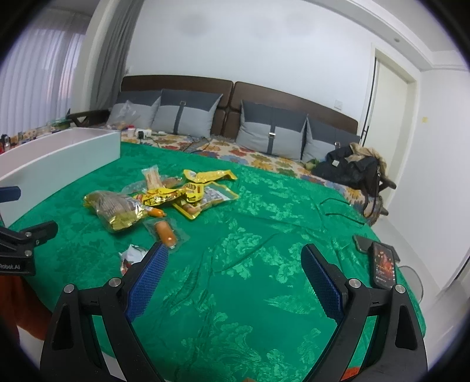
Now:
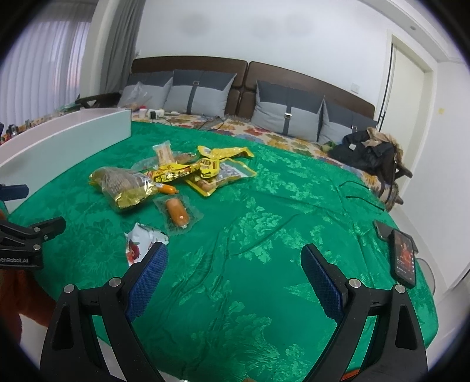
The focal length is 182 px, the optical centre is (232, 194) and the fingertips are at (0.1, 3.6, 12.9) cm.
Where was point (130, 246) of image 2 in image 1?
[125, 264]
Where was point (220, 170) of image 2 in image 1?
[204, 194]
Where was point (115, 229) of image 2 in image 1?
[110, 249]
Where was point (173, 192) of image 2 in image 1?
[161, 215]
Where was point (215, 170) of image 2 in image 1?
[199, 194]
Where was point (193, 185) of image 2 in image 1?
[179, 209]
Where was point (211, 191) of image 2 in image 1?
[196, 214]
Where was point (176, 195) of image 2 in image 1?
[164, 218]
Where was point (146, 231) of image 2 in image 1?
[139, 251]
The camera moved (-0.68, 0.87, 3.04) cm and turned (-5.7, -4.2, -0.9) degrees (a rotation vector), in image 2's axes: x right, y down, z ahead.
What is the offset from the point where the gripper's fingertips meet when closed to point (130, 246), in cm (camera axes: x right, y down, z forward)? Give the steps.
Same point in image 1: (125, 264)
Lens distortion: too large to triangulate
Depth ≈ 18.2 cm
Right of the camera ≈ -12.0 cm
Down from the camera ≈ 6.0 cm
From the fingertips = (right, down, depth) − fingertips = (-12.0, 6.0, 18.2) − (0.1, 3.6, 12.9) = (-12.1, 2.4, 5.3) cm
Would the fingertips close on that exact spot? no
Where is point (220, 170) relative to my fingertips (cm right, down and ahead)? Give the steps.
Same point in image 1: (204, 194)
Lens distortion: small
Corrected for the turn = (204, 194) rotated by (5.7, 4.2, 0.9) degrees = (218, 176)
Shift in y = 176 − 170 = 6 px, too small to triangulate
Depth ≈ 37.7 cm
Right of the camera = (x − centre x) × depth ÷ focal length = (220 − 232) × 37.7 ÷ 182 = -2.5 cm
Down from the camera = (y − centre y) × depth ÷ focal length = (170 − 194) × 37.7 ÷ 182 = -5.0 cm
From the fingertips = (right, down, depth) − fingertips = (-2.5, -5.0, 37.7) − (0.1, 3.6, 12.9) = (-2.6, -8.6, 24.8) cm
Would the fingertips close on that exact spot? no
